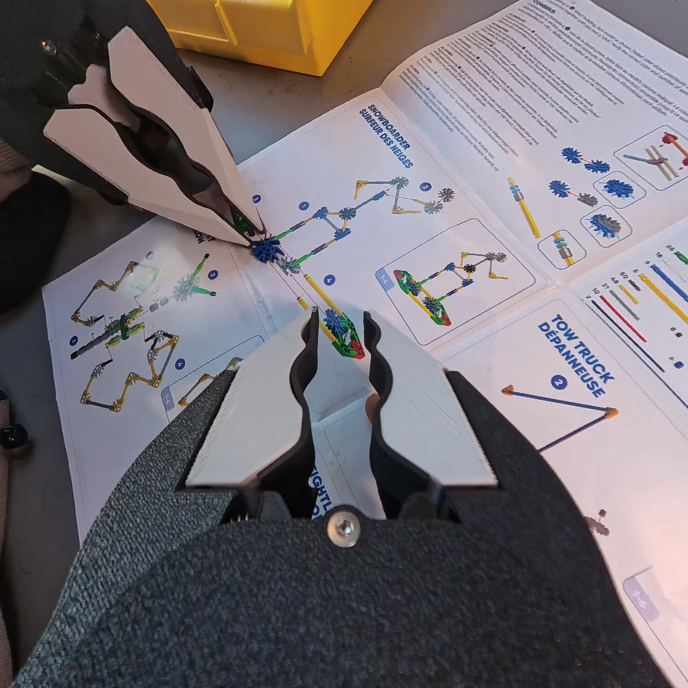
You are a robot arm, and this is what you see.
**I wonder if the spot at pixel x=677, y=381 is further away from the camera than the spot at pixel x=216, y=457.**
yes

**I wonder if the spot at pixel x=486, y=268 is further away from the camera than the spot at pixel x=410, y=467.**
yes

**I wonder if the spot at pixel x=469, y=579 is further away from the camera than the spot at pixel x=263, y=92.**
no

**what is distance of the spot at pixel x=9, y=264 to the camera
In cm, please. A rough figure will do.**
approx. 21cm

